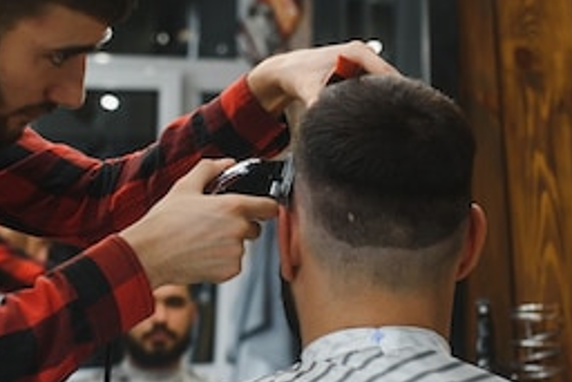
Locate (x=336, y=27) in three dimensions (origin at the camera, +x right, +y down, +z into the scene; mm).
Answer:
(149, -484, 3836)

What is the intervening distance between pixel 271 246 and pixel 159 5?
762 millimetres

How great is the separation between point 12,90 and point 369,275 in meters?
0.45

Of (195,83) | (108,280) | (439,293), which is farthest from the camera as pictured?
(195,83)

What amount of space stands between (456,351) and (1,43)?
6.12 feet

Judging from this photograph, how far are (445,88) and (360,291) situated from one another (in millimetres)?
1661

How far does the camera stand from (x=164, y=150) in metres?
1.84

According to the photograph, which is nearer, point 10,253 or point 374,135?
point 374,135

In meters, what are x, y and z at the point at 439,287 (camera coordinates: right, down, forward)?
(0.17, 0.11, 1.48)

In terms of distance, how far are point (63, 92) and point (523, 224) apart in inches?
74.6

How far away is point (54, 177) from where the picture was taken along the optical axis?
181 cm

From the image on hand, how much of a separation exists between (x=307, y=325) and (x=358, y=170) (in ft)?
0.66

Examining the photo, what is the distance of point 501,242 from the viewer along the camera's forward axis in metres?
3.10

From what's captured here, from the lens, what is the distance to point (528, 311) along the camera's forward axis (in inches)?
118

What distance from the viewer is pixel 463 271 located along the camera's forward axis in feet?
4.96

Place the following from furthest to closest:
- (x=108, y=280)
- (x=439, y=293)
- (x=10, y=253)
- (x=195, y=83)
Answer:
(x=195, y=83)
(x=10, y=253)
(x=439, y=293)
(x=108, y=280)

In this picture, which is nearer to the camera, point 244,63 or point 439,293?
point 439,293

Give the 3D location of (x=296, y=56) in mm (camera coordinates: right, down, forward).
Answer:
(13, -181, 1743)

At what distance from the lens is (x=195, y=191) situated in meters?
1.39

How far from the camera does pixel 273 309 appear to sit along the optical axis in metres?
3.26

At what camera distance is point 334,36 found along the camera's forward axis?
12.6ft

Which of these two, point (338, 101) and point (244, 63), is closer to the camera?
point (338, 101)

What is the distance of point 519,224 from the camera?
3.14m
